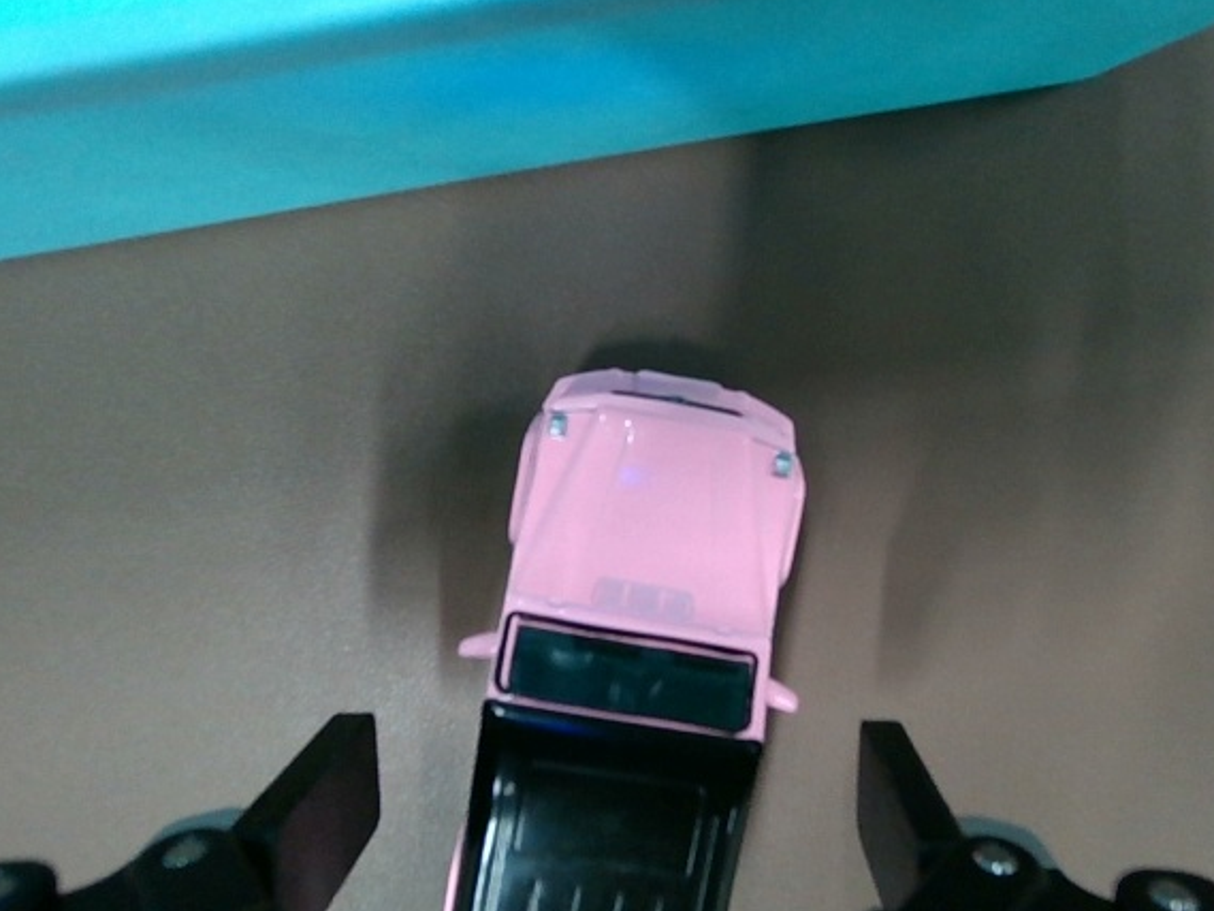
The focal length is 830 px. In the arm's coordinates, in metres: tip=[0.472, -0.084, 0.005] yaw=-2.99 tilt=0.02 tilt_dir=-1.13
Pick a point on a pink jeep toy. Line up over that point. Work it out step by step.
Pink jeep toy: pixel (634, 694)
Spot straight below the gripper: (625, 737)
Error right in the image ≈ 0.004 m
Error up in the image ≈ 0.021 m
Image right, in the arm's axes = (cos(yaw), sin(yaw)) = (cos(-2.99), sin(-2.99)) = (-0.989, -0.151)
Image up, in the arm's axes = (-sin(yaw), cos(yaw)) = (0.151, -0.989)
Move = error right * image right + error up * image up = 0.004 * (-0.989, -0.151) + 0.021 * (0.151, -0.989) = (-0.001, -0.021) m
New position = tip + move = (0.472, -0.084) + (-0.001, -0.021) = (0.471, -0.105) m
Distance to move = sqrt((-0.001)^2 + (-0.021)^2) = 0.021 m
Lined up before moving (within 0.02 m)? 0.021 >= 0.02, so no
